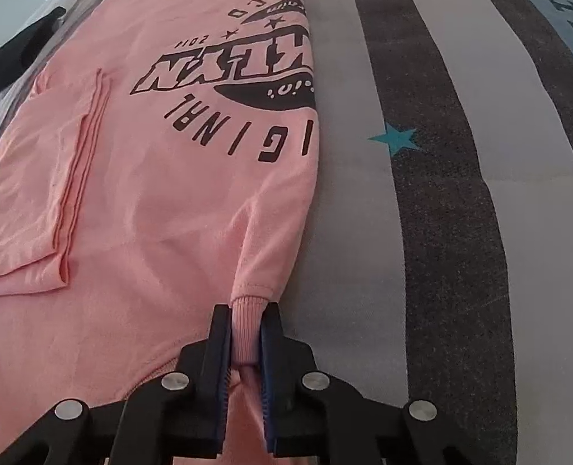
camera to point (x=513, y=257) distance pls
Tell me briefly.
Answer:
About 11.0 cm from the camera.
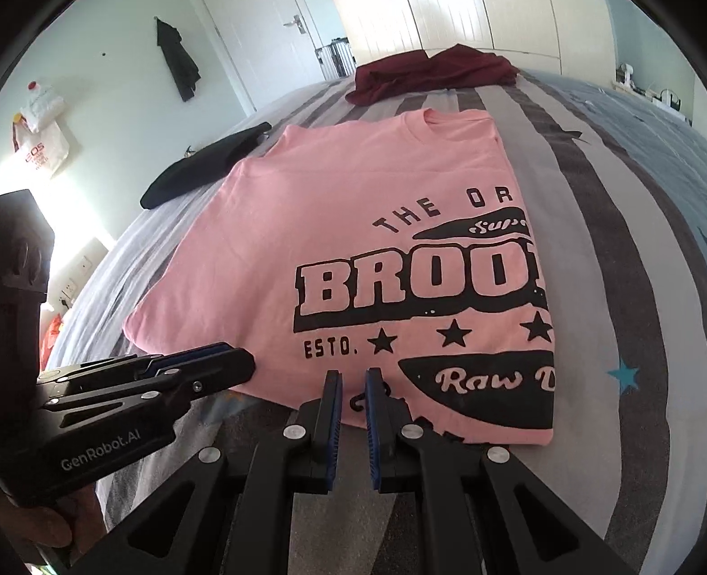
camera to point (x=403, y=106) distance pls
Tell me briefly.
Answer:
About 39.6 cm from the camera.
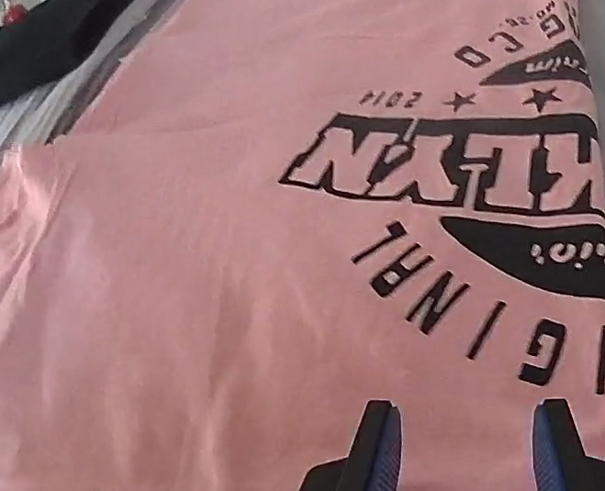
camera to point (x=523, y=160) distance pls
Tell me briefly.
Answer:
About 19.0 cm from the camera.
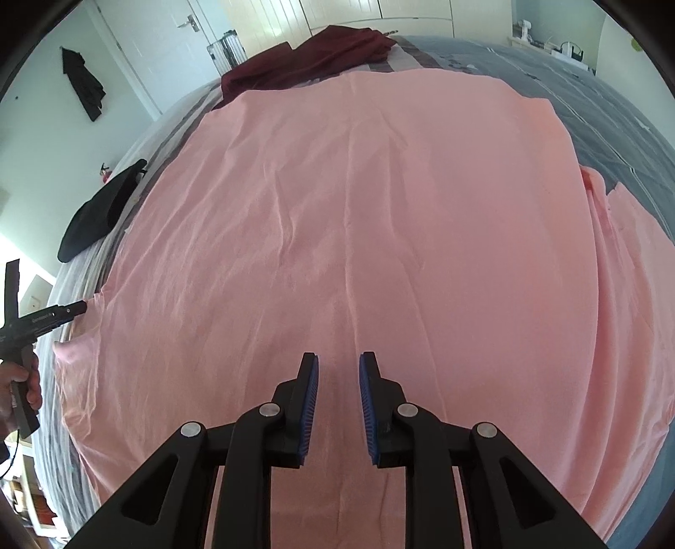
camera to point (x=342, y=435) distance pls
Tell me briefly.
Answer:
About 12.6 cm from the camera.
